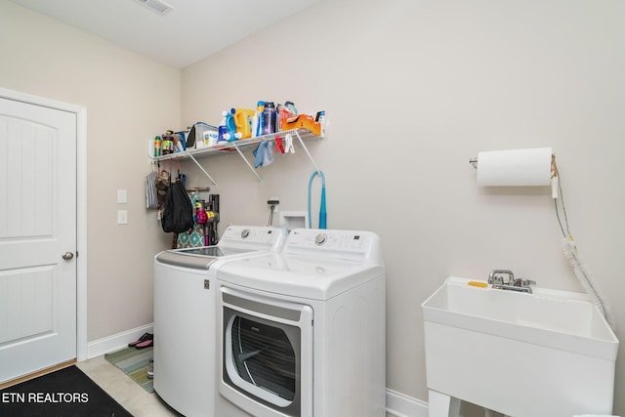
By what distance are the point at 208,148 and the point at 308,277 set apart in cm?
161

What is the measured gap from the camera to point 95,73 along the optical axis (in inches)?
103

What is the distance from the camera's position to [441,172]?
1688mm

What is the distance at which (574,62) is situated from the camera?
1.36 metres

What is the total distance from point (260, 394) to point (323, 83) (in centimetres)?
189

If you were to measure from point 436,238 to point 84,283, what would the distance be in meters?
2.72

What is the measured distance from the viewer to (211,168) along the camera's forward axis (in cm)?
292

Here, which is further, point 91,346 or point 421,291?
point 91,346

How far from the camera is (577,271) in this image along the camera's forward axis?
1307 millimetres

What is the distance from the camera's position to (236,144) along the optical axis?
91.0 inches

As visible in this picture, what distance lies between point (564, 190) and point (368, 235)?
3.02ft

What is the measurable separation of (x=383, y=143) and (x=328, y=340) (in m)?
1.20

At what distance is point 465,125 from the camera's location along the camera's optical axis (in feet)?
5.32

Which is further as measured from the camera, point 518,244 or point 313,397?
point 518,244

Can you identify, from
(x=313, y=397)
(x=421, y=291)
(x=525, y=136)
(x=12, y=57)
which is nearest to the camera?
(x=313, y=397)

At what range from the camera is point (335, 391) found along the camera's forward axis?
1276mm

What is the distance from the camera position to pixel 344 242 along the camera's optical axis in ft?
5.80

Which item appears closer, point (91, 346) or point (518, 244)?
point (518, 244)

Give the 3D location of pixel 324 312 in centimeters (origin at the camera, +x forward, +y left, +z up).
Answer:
(121, -5, -41)

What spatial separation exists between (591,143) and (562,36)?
50 centimetres

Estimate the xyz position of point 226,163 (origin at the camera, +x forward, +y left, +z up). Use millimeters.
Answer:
(2785, 785, 408)

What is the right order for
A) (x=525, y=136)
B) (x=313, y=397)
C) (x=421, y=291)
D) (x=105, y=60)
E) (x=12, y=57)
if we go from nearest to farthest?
1. (x=313, y=397)
2. (x=525, y=136)
3. (x=421, y=291)
4. (x=12, y=57)
5. (x=105, y=60)

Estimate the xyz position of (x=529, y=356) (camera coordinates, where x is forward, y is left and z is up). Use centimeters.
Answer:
(105, -74, -51)
